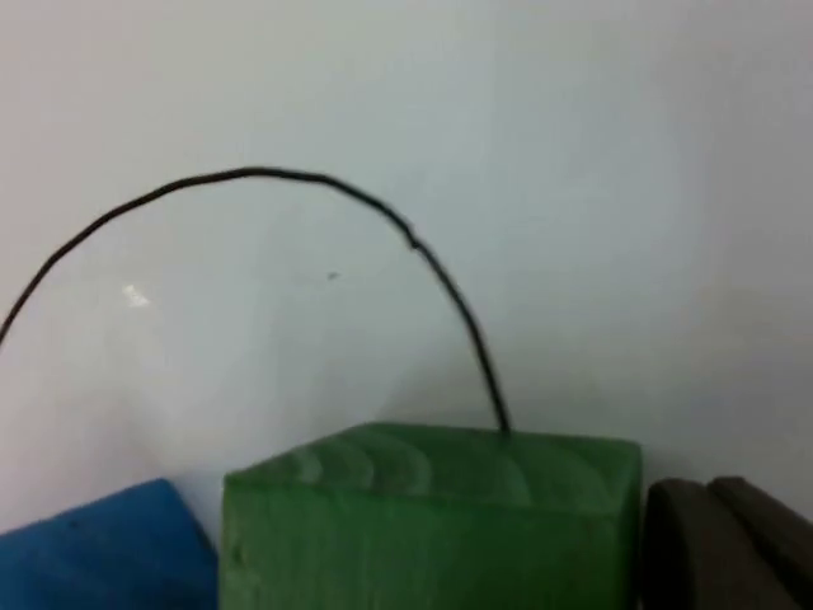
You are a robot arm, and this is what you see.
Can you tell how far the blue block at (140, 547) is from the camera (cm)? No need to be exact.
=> 14
